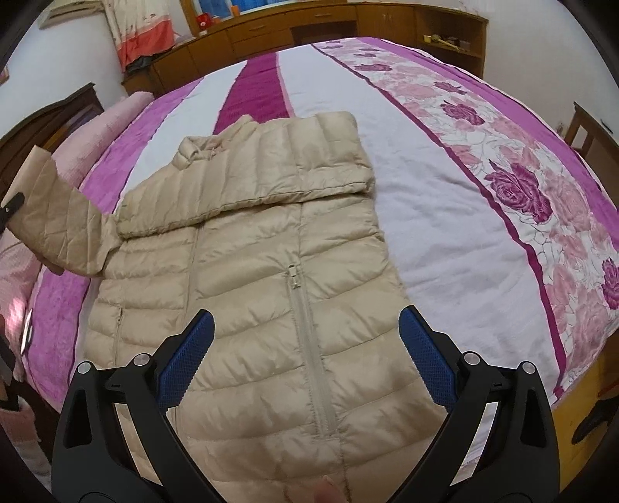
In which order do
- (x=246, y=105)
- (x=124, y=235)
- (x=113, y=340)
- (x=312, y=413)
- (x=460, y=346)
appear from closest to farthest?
(x=312, y=413), (x=460, y=346), (x=113, y=340), (x=124, y=235), (x=246, y=105)

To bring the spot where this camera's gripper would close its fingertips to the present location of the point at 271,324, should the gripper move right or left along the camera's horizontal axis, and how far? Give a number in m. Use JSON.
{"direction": "left", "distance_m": 0.031}

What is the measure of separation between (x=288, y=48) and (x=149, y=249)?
2110 millimetres

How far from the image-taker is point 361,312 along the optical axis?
178 millimetres

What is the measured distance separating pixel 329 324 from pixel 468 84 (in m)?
0.728

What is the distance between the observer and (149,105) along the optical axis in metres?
1.098

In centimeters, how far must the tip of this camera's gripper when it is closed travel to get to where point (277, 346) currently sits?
6.7

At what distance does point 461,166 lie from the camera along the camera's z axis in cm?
26.8

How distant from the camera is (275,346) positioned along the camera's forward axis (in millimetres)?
175

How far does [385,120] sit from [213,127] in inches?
15.67

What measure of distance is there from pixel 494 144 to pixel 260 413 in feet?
1.585

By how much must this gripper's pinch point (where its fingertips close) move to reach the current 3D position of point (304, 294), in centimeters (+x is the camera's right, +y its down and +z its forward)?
(-0.3, 0.4, 7.1)

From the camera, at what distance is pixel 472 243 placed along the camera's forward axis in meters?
0.209

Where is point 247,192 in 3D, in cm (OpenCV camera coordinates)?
(-7.2, -6.6, 27.3)

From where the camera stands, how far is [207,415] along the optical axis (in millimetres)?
144

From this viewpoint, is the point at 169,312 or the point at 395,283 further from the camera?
the point at 169,312

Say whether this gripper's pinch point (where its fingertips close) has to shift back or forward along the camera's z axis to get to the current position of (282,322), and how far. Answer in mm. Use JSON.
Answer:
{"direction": "forward", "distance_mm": 58}

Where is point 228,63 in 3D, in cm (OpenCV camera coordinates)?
(-69.0, -161.1, 151.6)

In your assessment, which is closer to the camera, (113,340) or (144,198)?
(113,340)

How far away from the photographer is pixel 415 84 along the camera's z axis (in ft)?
1.430

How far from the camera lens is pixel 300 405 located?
5.61 inches

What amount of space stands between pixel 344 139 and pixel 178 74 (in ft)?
7.261

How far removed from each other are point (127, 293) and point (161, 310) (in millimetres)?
86

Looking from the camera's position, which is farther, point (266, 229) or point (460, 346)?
point (266, 229)

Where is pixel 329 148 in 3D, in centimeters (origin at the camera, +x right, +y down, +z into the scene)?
(3.0, -12.6, 28.3)

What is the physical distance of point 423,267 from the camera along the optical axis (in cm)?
21.2

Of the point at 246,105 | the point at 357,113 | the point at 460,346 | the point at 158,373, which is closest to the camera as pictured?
the point at 158,373
